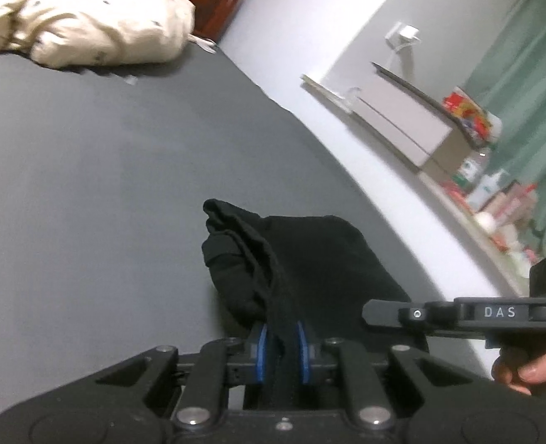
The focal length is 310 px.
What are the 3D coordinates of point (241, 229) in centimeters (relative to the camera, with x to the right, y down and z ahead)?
(-2.0, 0.5, 20.0)

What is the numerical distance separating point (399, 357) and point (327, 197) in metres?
0.520

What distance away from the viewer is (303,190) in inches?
22.20

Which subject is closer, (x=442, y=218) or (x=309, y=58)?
(x=442, y=218)

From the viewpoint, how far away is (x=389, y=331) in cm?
17.7

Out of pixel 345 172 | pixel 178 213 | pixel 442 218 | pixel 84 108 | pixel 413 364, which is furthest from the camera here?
pixel 345 172

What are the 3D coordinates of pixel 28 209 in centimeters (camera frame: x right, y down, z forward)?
(-21.8, -1.8, 21.1)

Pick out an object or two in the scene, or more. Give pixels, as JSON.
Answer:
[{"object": "cluttered shelf", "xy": [486, 211]}, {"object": "black garment", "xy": [300, 273]}]

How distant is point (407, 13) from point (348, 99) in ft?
1.375

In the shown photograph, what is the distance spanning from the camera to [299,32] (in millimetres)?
1093

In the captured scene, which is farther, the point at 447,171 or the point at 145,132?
the point at 447,171

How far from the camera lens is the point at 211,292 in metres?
0.268

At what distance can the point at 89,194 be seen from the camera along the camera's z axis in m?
0.270

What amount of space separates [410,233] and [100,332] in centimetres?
64.9

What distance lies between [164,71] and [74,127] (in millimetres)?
470

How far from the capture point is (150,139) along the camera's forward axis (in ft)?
1.358

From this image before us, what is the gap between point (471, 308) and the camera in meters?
0.137

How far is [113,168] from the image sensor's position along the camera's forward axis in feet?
1.054
